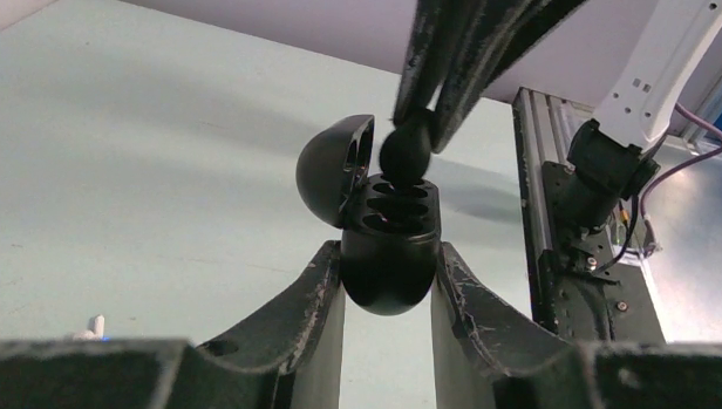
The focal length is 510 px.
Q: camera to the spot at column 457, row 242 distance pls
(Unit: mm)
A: 551 millimetres, roughly.
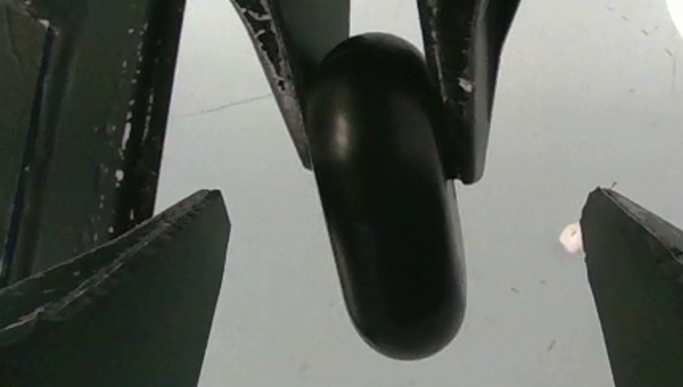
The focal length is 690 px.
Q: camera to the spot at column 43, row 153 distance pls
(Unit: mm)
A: 434 millimetres, roughly.
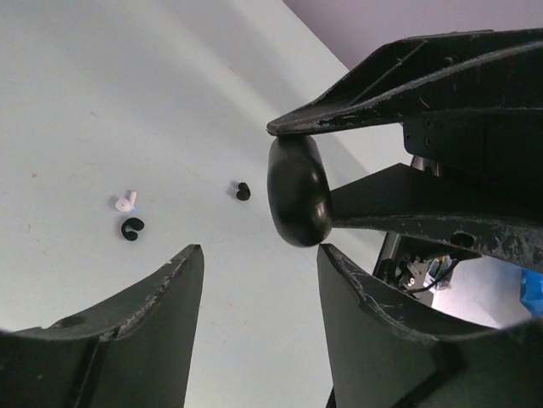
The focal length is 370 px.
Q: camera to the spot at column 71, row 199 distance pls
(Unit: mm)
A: 397 millimetres, roughly.
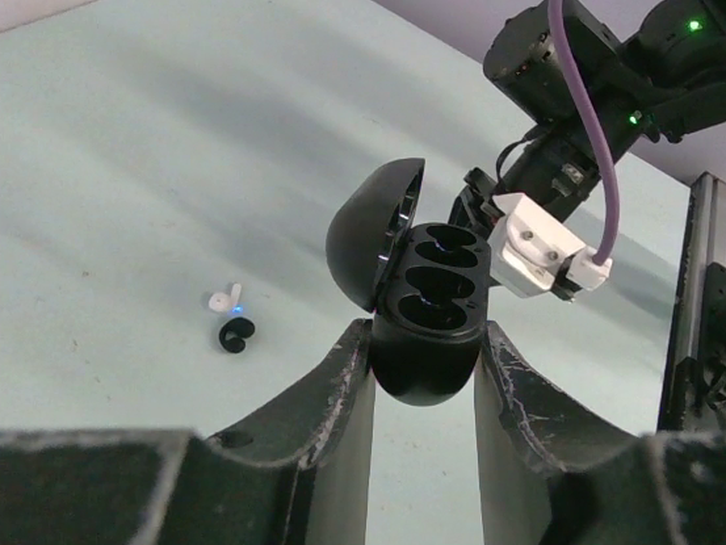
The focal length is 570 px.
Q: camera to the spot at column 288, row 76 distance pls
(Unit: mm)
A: 645 millimetres, roughly.
